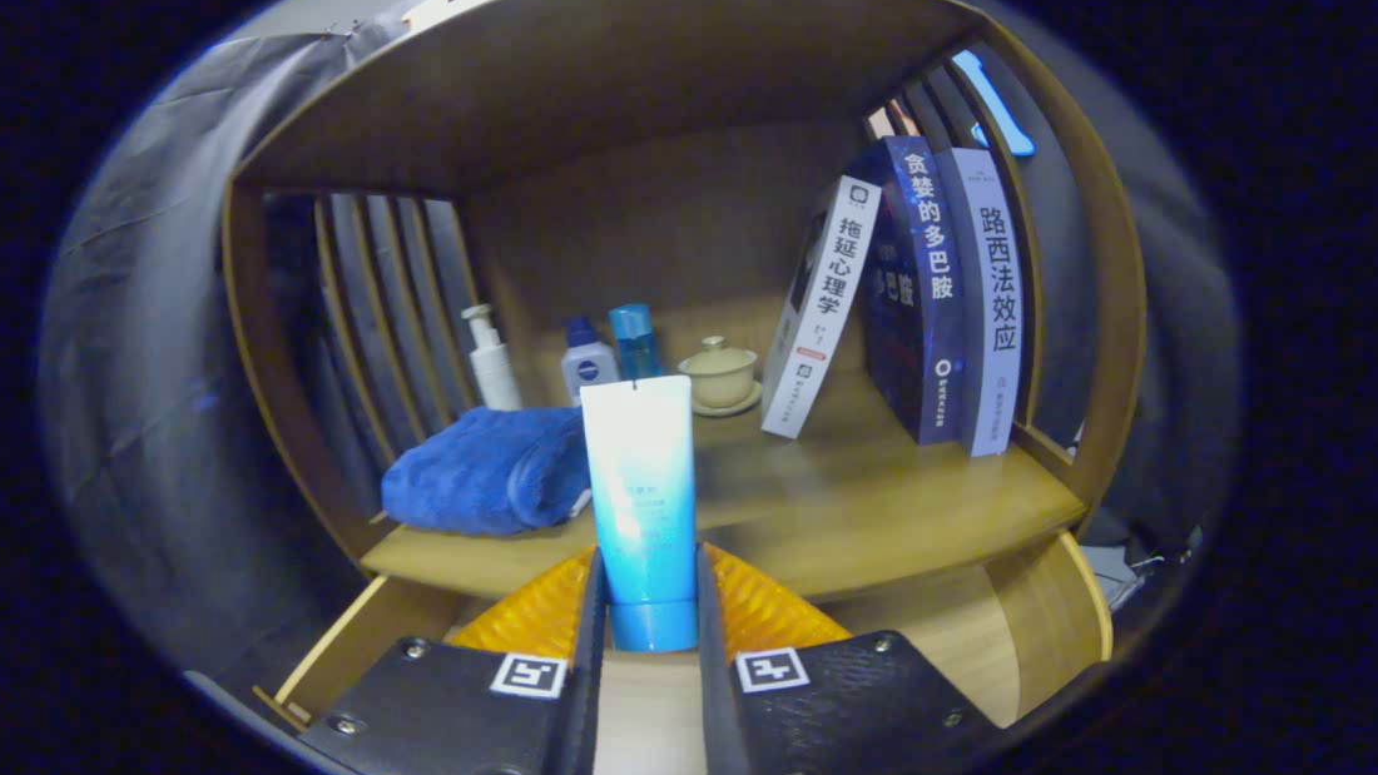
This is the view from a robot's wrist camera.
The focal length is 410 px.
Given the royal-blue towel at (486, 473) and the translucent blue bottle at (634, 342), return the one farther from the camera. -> the translucent blue bottle
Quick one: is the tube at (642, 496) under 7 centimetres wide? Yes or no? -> yes
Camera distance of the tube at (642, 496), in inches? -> 4.8 inches
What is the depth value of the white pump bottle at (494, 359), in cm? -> 43.0 centimetres
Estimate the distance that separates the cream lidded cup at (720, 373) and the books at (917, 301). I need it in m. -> 0.200 metres
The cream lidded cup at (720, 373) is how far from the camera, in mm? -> 389 millimetres
